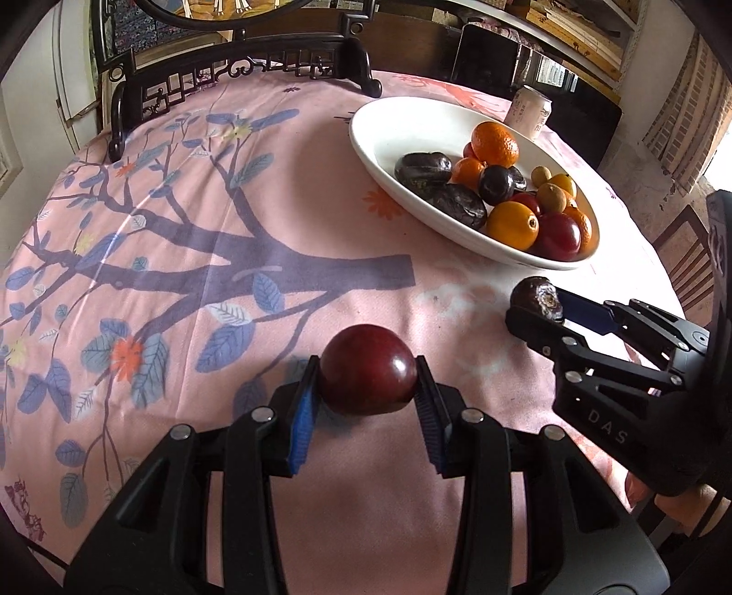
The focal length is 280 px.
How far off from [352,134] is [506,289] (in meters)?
0.157

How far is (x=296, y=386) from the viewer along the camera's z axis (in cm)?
9.7

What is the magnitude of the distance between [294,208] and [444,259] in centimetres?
10.6

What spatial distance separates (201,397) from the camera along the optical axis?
111 mm

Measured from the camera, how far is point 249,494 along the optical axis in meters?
0.047

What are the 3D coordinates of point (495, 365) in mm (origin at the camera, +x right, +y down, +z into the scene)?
(74, 43, 145)

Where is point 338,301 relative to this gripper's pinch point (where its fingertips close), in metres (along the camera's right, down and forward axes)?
(-0.015, -0.029, 0.021)

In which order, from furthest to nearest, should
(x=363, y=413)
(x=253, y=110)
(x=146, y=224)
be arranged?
(x=253, y=110)
(x=146, y=224)
(x=363, y=413)

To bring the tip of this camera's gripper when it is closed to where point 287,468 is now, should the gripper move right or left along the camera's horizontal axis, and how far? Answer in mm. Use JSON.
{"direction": "left", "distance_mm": 22}

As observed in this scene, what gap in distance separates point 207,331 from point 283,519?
10.0cm

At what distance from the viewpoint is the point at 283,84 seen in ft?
1.139

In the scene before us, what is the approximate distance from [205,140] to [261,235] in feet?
0.544

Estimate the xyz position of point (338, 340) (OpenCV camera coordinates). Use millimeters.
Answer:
(-10, 19, 105)

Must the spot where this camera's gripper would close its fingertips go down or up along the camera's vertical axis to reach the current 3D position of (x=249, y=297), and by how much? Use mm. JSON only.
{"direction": "up", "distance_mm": 31}

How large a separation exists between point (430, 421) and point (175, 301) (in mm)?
145

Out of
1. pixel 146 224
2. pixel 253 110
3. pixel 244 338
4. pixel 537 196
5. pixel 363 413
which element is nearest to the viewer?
pixel 363 413

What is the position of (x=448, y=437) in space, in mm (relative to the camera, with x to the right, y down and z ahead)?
(24, 43, 72)

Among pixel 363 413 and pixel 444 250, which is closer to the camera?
pixel 363 413

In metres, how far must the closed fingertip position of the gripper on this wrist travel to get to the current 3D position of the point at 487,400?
0.070

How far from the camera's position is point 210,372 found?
11.8 centimetres

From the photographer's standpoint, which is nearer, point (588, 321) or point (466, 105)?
point (588, 321)

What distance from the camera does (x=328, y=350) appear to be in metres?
0.105

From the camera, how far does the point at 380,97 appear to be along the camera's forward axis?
35.5cm

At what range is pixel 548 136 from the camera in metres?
0.409

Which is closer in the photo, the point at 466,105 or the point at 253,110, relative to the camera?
the point at 253,110

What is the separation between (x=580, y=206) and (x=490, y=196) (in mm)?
150

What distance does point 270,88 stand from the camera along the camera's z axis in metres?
0.333
